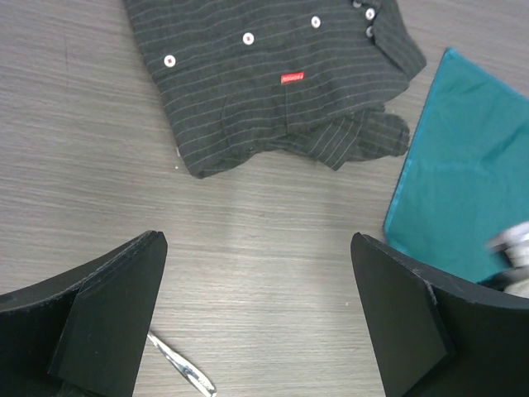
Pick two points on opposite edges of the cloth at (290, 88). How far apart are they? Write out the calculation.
Physical span ~ 29.4 cm
Edge pixels: (158, 88), (406, 88)
Apparent span = 406 - 158 = 248 px
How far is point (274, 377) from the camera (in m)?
0.375
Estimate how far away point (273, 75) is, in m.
0.340
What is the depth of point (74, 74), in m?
0.346
